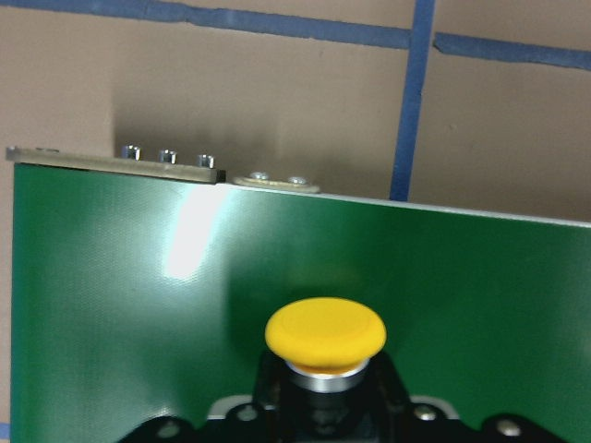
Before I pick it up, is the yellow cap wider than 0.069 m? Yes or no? No
